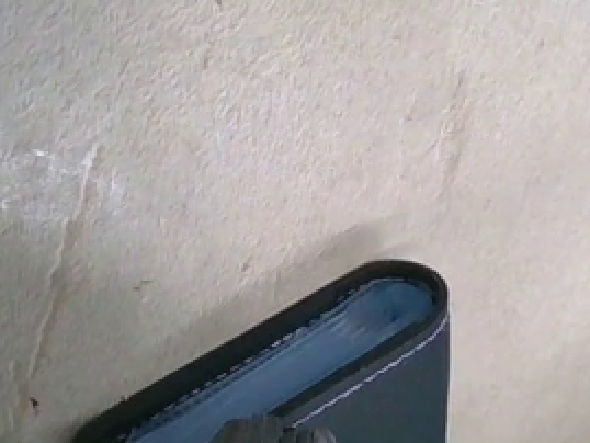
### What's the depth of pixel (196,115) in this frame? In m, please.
0.147

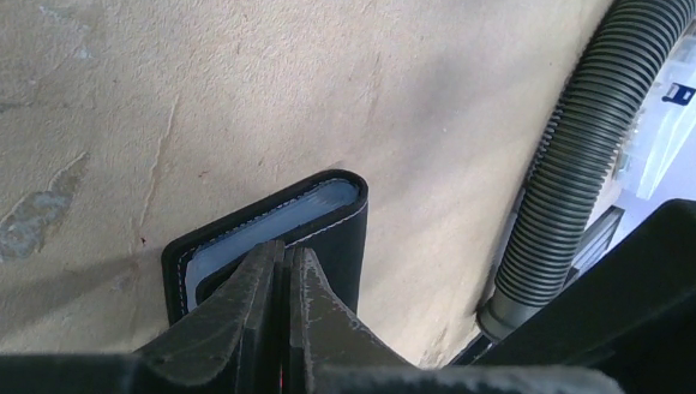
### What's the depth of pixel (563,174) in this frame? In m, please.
0.366

